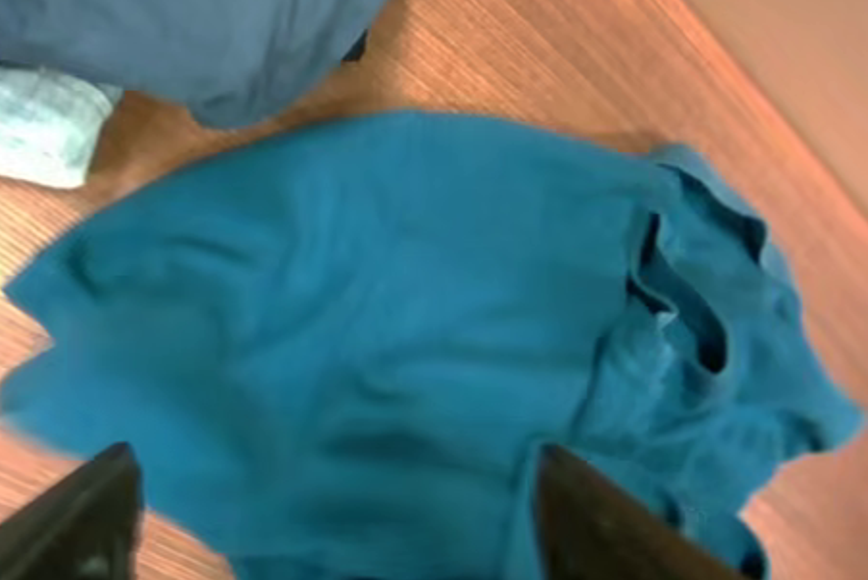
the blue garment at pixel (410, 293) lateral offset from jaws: right: 0.04 meters
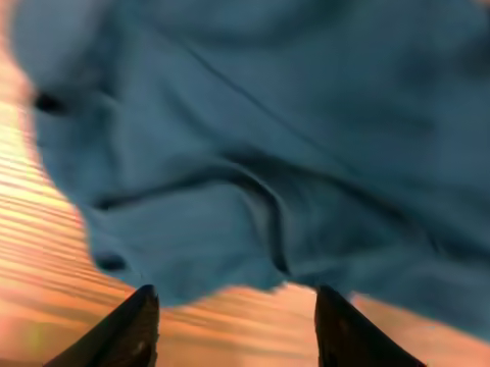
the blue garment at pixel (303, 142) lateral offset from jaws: right: 0.04 meters
